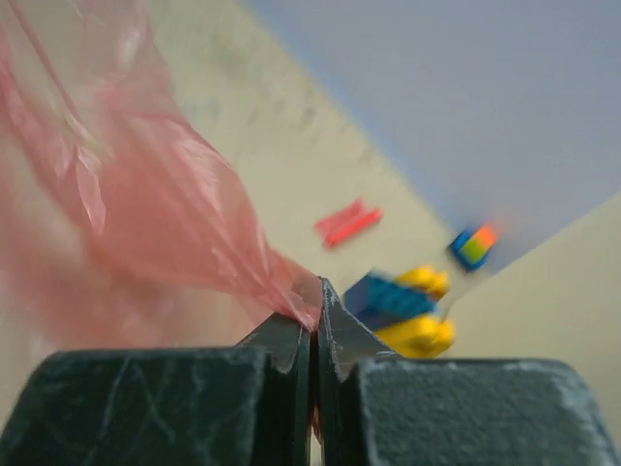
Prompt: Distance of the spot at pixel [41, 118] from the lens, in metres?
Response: 0.392m

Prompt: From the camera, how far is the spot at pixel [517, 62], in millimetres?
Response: 536mm

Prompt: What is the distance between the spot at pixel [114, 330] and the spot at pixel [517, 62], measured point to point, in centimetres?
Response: 60.2cm

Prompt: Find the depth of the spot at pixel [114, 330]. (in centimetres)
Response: 32.3cm

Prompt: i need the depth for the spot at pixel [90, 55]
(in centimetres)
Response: 47.7cm

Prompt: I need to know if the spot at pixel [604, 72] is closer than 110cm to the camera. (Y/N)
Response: Y

